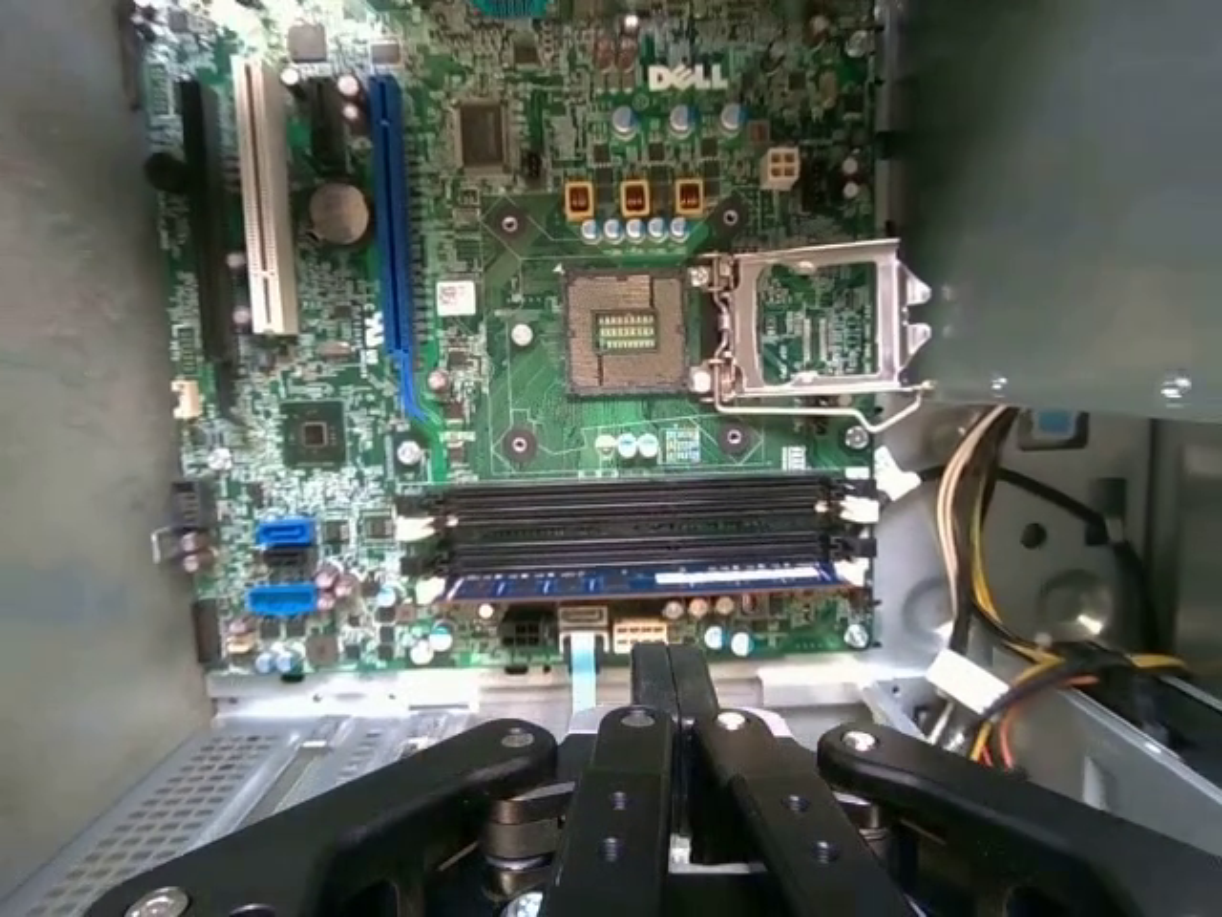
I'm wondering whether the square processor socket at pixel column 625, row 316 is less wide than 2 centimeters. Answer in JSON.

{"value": false}

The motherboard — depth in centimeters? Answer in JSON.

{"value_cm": 25.6}

